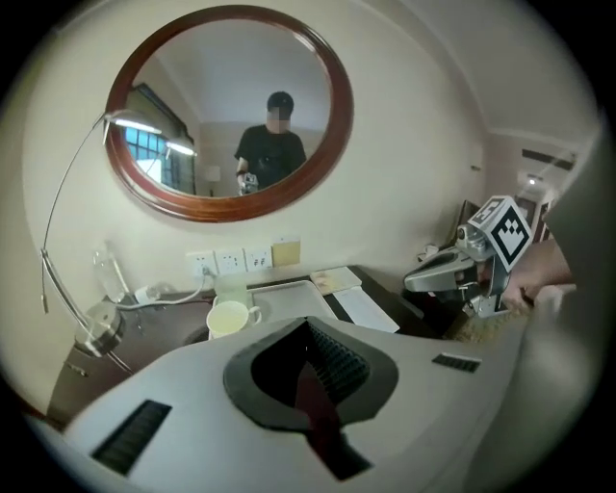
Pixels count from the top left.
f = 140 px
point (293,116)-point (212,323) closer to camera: point (212,323)
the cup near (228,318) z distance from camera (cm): 25.0
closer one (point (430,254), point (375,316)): point (375,316)
